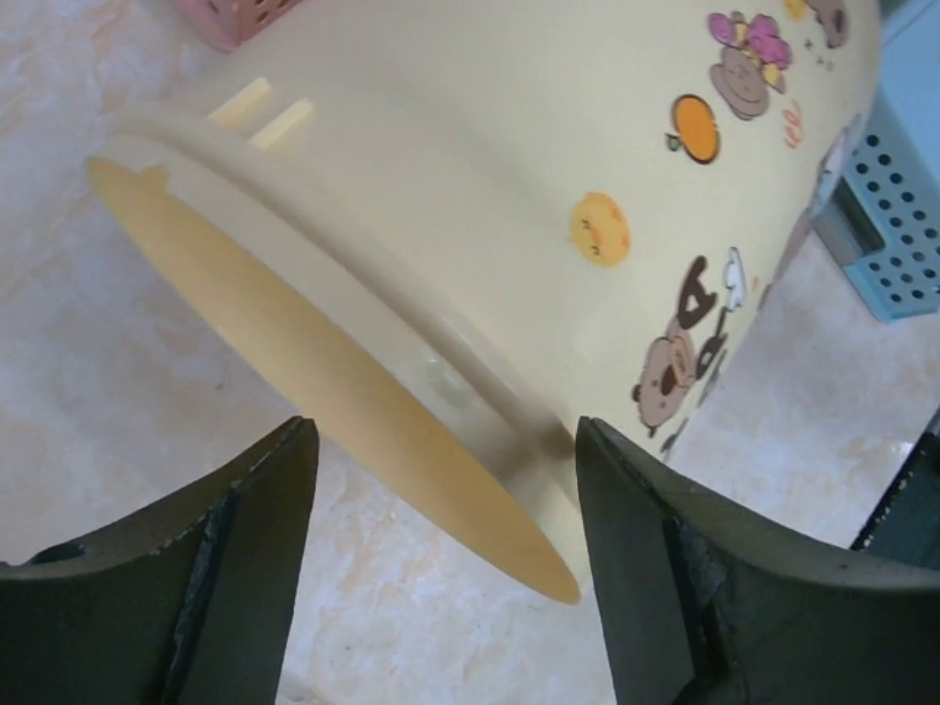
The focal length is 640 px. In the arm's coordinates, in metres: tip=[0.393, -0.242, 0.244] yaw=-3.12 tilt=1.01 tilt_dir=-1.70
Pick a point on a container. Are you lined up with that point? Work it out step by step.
Container: at (463, 201)
Going straight down, the gripper lands at: (445, 434)
Gap right in the picture: about 0.001 m
Gap up in the picture: about 0.052 m
Picture right, in the arm's axes = (cos(yaw), sin(yaw)) = (cos(-3.12), sin(-3.12)) = (-1.000, -0.022)
Picture up, in the arm's axes = (-sin(yaw), cos(yaw)) = (0.022, -1.000)
Move = gap right * picture right + gap up * picture up = 0.001 * (-1.000, -0.022) + 0.052 * (0.022, -1.000) = (0.000, -0.052) m
New position = tip + move = (0.393, -0.242) + (0.000, -0.052) = (0.393, -0.294) m
Distance to move = sqrt(0.000^2 + (-0.052)^2) = 0.052 m
Lined up (within 0.02 m)? 0.052 >= 0.02, so no
